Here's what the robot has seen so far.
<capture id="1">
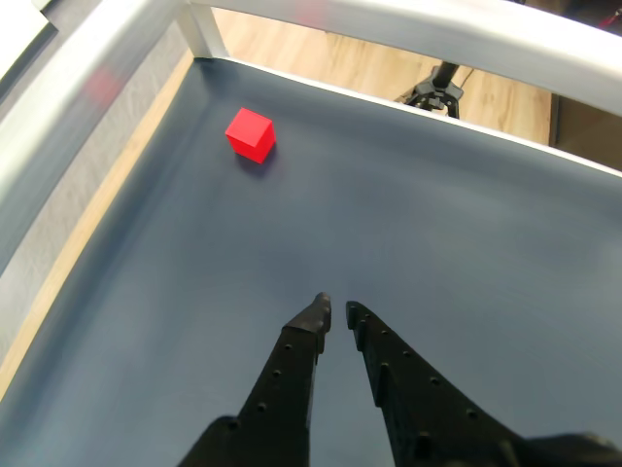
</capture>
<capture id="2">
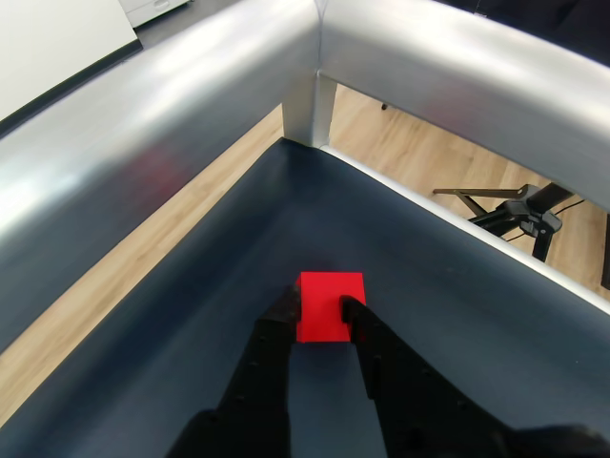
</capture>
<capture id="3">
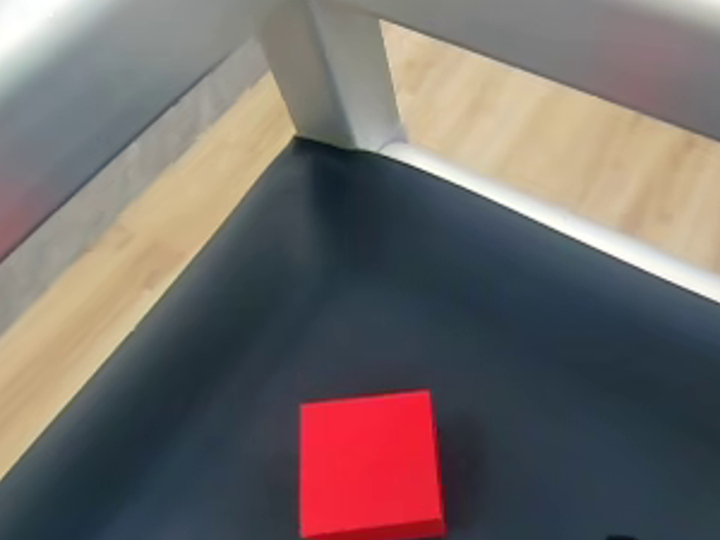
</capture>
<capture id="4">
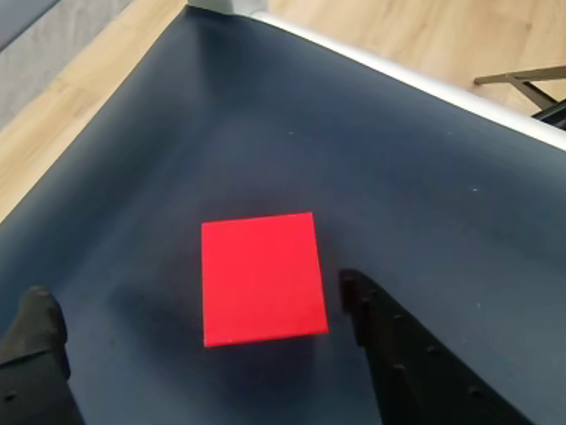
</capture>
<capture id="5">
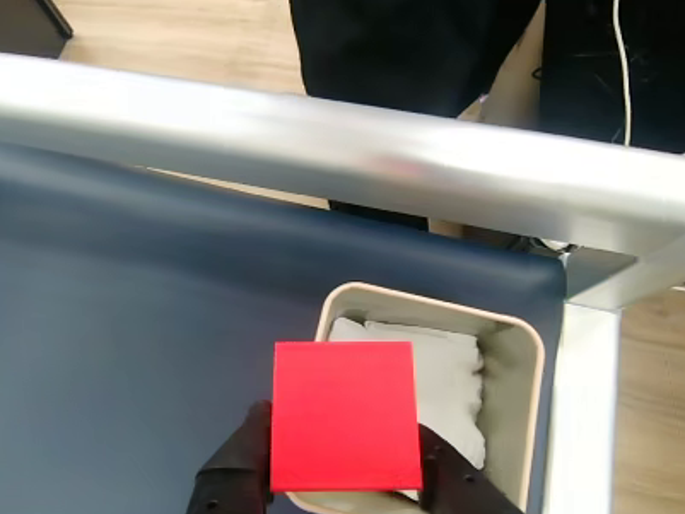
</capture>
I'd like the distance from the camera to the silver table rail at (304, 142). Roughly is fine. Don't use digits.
fifteen centimetres
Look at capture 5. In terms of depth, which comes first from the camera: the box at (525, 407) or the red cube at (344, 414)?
the red cube
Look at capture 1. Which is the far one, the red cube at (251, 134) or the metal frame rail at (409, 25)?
the red cube
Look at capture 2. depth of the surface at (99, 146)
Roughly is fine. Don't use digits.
six centimetres
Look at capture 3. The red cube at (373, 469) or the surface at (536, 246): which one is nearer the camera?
the red cube at (373, 469)
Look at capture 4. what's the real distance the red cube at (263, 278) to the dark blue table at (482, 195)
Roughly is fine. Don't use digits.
eight centimetres
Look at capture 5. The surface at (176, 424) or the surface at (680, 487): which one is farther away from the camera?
the surface at (680, 487)
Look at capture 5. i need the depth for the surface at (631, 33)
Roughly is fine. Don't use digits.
sixty-eight centimetres
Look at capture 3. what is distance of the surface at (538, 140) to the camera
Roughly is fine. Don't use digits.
one hundred fifteen centimetres
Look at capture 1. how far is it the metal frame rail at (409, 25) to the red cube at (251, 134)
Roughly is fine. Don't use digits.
fourteen centimetres
